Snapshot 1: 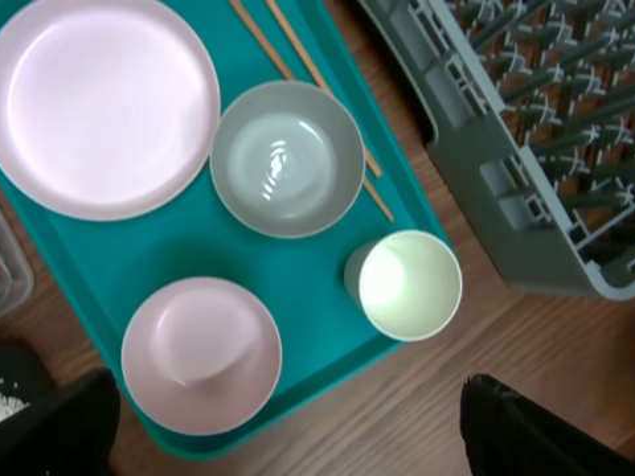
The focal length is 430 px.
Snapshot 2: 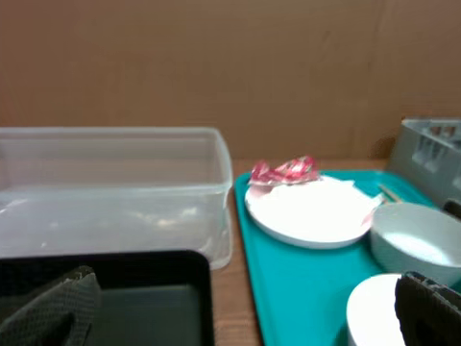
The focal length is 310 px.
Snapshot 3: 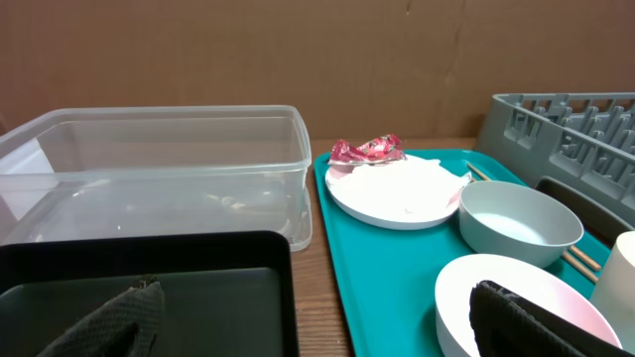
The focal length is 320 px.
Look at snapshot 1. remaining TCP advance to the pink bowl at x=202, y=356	0.211 metres
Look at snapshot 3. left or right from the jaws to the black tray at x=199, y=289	left
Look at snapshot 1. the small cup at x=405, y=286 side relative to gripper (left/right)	right
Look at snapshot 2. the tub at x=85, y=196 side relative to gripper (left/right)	left
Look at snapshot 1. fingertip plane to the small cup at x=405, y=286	0.228 metres
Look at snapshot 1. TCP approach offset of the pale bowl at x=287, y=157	0.294 metres
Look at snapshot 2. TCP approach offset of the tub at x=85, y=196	0.179 metres
